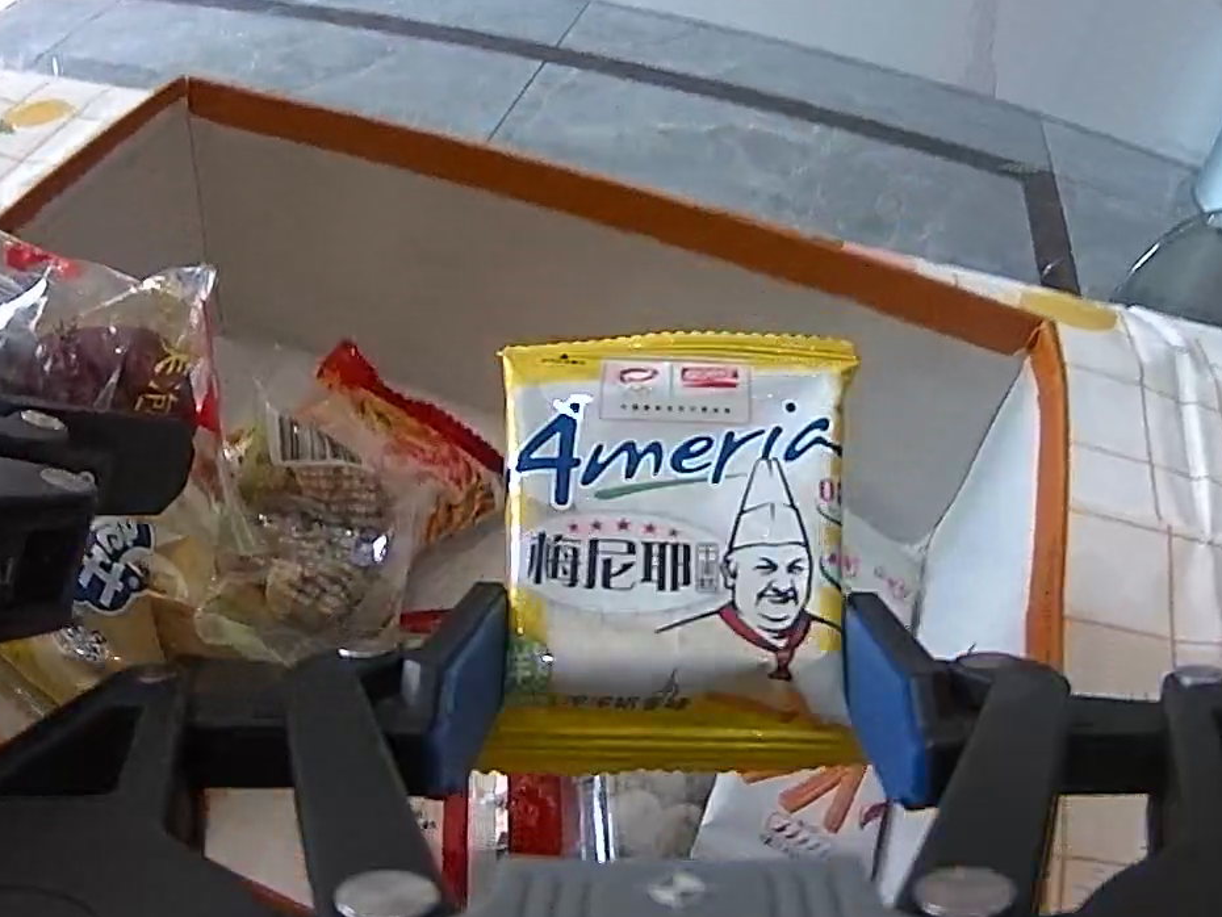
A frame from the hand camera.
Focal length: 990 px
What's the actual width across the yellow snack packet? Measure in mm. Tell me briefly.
Probably around 47 millimetres.
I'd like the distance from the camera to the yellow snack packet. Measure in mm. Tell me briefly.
Close to 139 millimetres.
